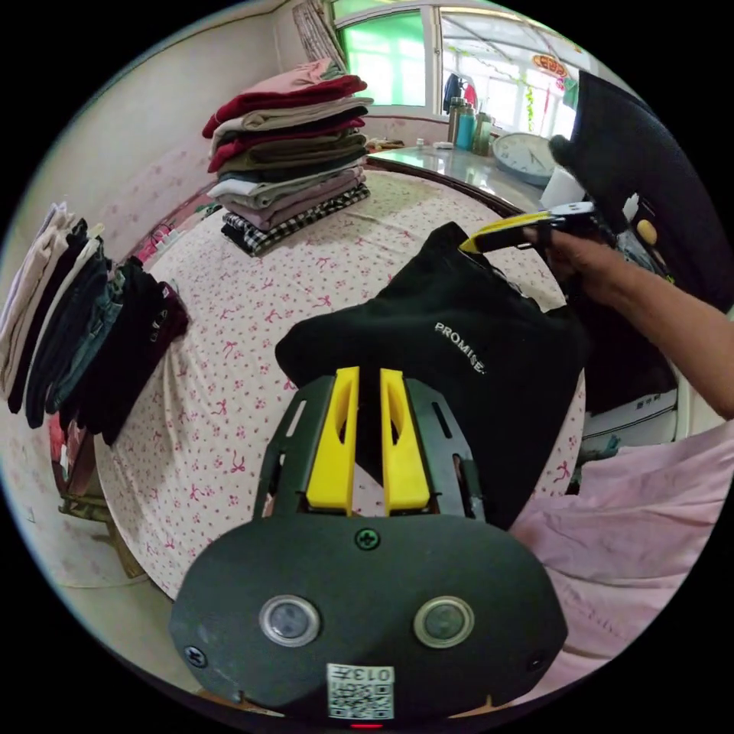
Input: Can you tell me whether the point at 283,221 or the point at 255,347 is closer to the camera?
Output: The point at 255,347.
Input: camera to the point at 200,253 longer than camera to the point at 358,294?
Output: Yes.
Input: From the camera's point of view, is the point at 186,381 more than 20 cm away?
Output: Yes.
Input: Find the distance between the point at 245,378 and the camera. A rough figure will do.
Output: About 39 cm.
